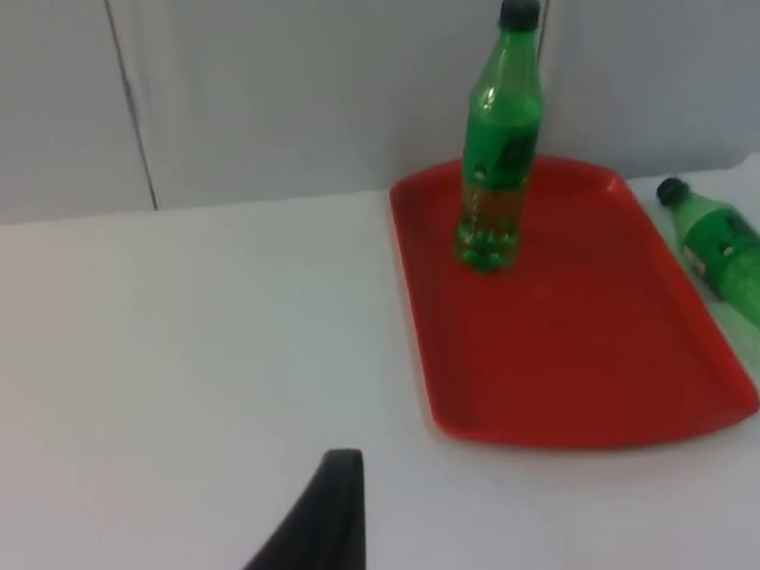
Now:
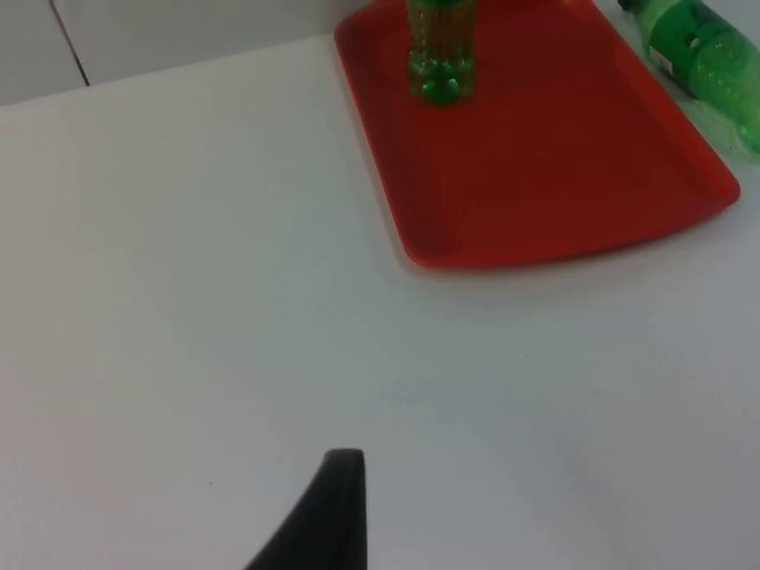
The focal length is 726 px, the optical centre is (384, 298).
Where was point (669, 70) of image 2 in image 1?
[701, 271]
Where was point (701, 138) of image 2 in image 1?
[727, 343]
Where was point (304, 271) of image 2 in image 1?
[332, 420]
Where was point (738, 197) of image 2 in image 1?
[757, 410]
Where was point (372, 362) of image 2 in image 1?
[386, 526]
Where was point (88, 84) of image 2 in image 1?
[156, 208]
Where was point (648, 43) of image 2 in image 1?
[683, 242]
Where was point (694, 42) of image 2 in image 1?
[727, 250]
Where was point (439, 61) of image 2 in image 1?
[485, 233]
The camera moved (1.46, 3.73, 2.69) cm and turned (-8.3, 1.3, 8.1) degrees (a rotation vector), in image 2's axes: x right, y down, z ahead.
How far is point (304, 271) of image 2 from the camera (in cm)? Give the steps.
Match in image 1: (332, 420)
Lens distortion: small
With the camera's turn undone = (332, 420) rotated by (8.3, -1.3, -8.1) degrees = (326, 321)
Shift in y = 321 - 271 = 50 px
Pixels from centre = 321 - 298 = 23 px
Depth = (focal length * move down - pixels from centre * move ahead) / shift = (726 * 3.73 - 23 * 2.69) / 50 = (2707.98 - 61.87) / 50 = 2646.11 / 50 = 52.9 cm
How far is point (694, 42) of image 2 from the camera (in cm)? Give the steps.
Match in image 1: (727, 250)
Lens distortion: small
With the camera's turn undone = (727, 250) rotated by (8.3, -1.3, -8.1) degrees = (698, 96)
Shift in y = 96 - 42 = 54 px
Pixels from centre = 96 - 298 = -202 px
Depth = (focal length * move down - pixels from centre * move ahead) / shift = (726 * 3.73 - (-202) * 2.69) / 54 = (2707.98 - (-543.38)) / 54 = 3251.36 / 54 = 60.2 cm
